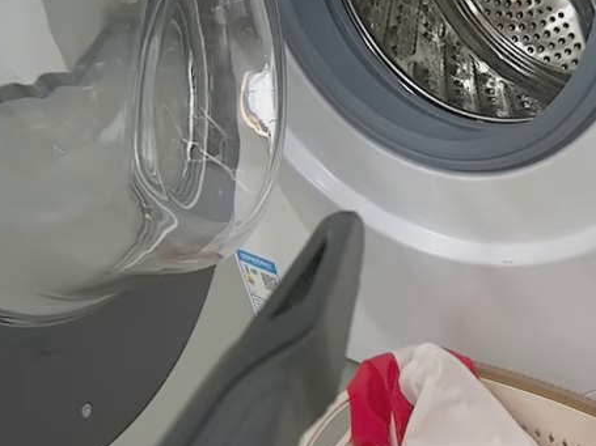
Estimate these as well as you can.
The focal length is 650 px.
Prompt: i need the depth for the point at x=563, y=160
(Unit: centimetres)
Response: around 44.6 centimetres

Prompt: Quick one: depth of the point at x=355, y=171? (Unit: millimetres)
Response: around 607 millimetres

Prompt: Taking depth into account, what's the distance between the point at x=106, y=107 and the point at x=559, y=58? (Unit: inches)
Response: around 23.3 inches

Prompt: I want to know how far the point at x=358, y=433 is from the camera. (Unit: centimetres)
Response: around 53.4 centimetres

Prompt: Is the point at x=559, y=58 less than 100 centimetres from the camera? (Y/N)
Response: Y

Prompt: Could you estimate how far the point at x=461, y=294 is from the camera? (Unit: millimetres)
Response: around 564 millimetres

